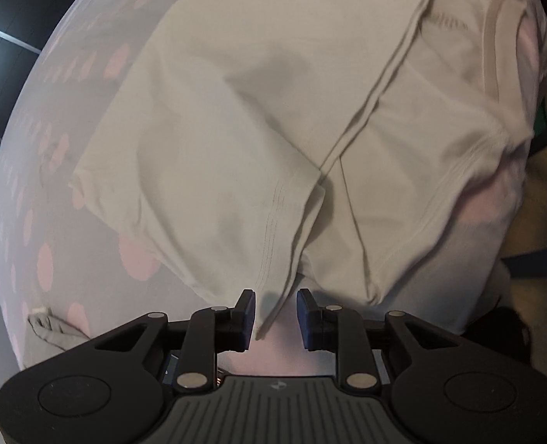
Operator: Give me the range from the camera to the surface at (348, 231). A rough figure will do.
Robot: About 15cm.
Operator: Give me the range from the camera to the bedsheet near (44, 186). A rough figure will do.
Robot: About 38cm.
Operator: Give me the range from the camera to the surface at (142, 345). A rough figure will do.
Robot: About 7cm.
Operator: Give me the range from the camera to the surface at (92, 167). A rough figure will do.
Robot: About 28cm.
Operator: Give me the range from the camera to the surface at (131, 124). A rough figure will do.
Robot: About 26cm.
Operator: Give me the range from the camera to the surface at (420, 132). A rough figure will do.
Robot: About 14cm.
